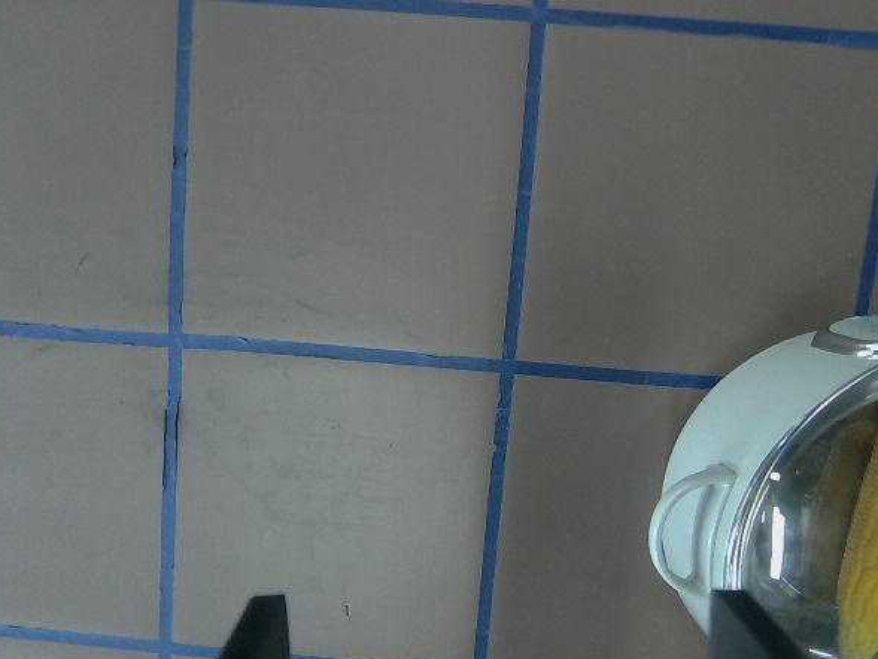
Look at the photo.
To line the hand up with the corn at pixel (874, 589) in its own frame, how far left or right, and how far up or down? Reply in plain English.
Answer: To line the gripper up with the corn at pixel (874, 589) in its own frame, it should move 25.0 centimetres right and 10.7 centimetres down.
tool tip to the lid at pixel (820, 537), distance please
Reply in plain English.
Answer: The lid at pixel (820, 537) is located 39.6 centimetres from the end effector's fingertips.
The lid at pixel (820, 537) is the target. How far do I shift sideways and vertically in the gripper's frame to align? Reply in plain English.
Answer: The sideways and vertical offset from the gripper's axis to the lid at pixel (820, 537) is 24.5 centimetres right and 9.4 centimetres down.
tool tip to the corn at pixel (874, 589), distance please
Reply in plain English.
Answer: The corn at pixel (874, 589) is located 36.5 centimetres from the end effector's fingertips.
